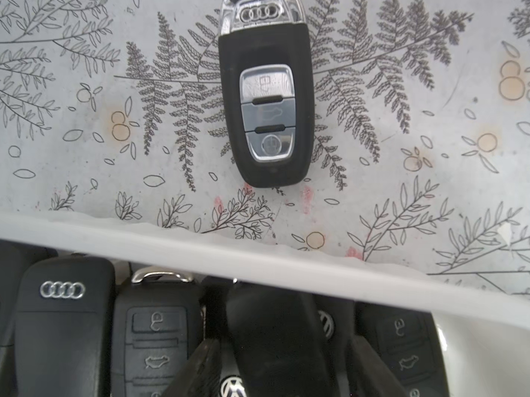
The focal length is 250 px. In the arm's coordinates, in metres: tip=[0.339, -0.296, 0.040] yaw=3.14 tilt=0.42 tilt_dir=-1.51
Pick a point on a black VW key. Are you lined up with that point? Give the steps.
Black VW key: at (285, 372)
Where the gripper would land: (279, 348)
Error right in the picture ~ 0.002 m
Error up in the picture ~ -0.001 m
Picture right, in the arm's axes = (cos(yaw), sin(yaw)) = (cos(3.14), sin(3.14)) = (-1.000, 0.002)
Picture up, in the arm's axes = (-sin(yaw), cos(yaw)) = (-0.002, -1.000)
Move = error right * picture right + error up * picture up = 0.002 * (-1.000, 0.002) + (-0.001) * (-0.002, -1.000) = (-0.002, 0.001) m
Target = tip + move = (0.339, -0.296) + (-0.002, 0.001) = (0.337, -0.295) m
Length of the move = sqrt((-0.002)**2 + 0.001**2) = 0.002 m
Lined up (within 0.02 m)? 0.002 < 0.02, so yes
